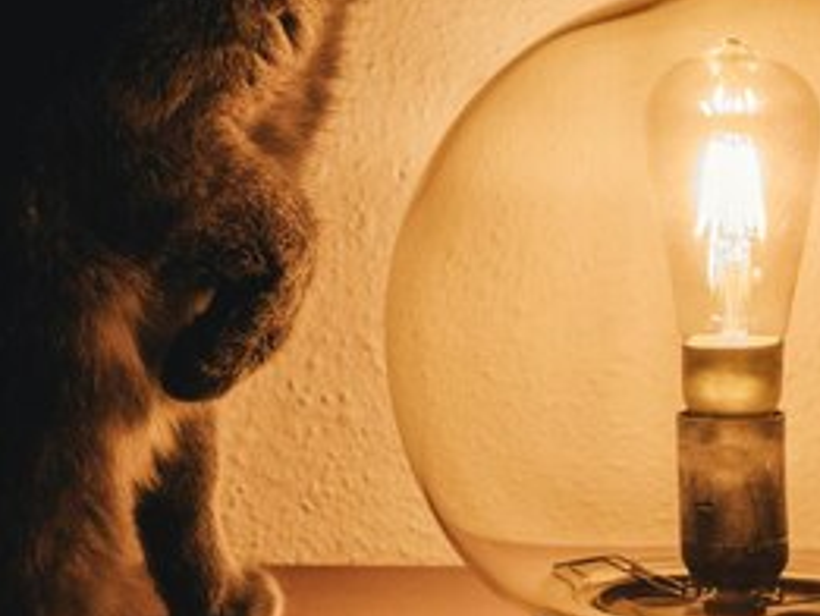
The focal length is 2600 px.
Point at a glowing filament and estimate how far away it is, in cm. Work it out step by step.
Position in the image: (730, 224)
Edges: (727, 133), (733, 334)
Apparent size = √((733 − 727)² + (334 − 133)²) = 201 px
True size ≈ 7.3 cm
Distance = focal length × true size ÷ apparent size = 2600 × 7.3 ÷ 201 = 94.4 cm
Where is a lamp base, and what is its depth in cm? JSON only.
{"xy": [736, 614], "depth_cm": 91.8}
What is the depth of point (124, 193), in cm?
90.7
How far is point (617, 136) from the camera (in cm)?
94.4
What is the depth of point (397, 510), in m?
1.100
